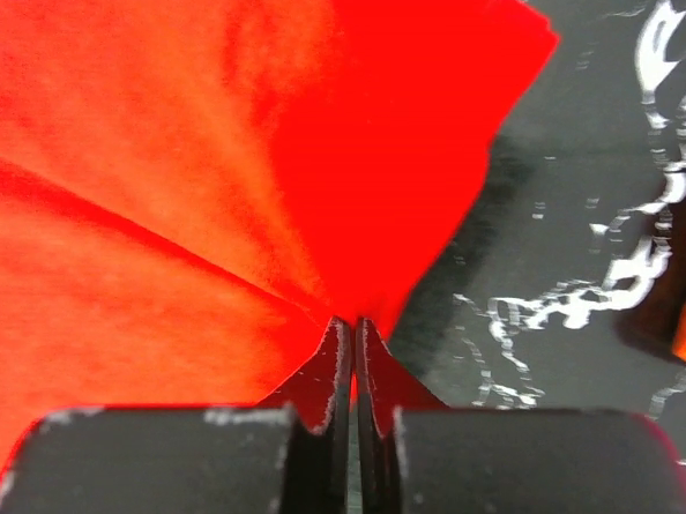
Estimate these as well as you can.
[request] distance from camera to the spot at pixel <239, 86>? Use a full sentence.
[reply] The scene depth at the spot at pixel <239, 86> is 13.6 centimetres.
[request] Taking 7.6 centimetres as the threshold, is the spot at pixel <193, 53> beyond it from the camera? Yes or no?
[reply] Yes.
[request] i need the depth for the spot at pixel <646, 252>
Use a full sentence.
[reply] Looking through the camera, the spot at pixel <646, 252> is about 15.3 centimetres away.
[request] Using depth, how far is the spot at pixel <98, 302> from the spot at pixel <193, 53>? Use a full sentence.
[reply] As the crow flies, the spot at pixel <98, 302> to the spot at pixel <193, 53> is 8.4 centimetres.
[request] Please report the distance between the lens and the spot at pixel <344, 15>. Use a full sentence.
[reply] Relative to the camera, the spot at pixel <344, 15> sits at a depth of 13.2 centimetres.
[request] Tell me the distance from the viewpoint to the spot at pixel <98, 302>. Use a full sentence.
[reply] In camera coordinates, the spot at pixel <98, 302> has a depth of 15.0 centimetres.
